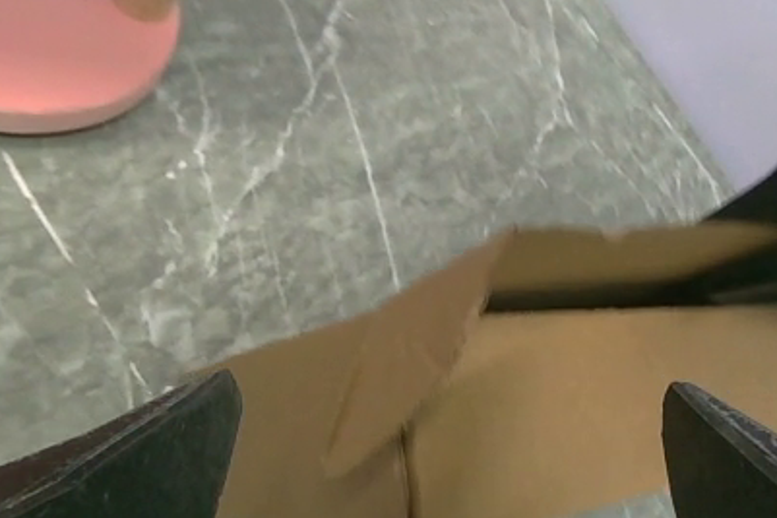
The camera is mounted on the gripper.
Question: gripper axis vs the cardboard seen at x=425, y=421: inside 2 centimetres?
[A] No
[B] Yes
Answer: A

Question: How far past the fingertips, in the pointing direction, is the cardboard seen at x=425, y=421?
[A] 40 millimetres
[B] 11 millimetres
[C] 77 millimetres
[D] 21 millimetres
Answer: D

